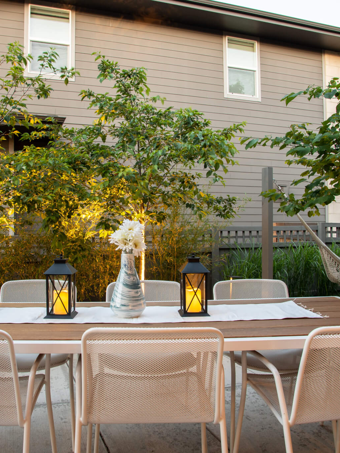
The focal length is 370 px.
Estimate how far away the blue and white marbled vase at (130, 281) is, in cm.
172.5
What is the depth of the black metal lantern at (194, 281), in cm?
179.3
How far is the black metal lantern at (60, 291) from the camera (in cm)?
176.4
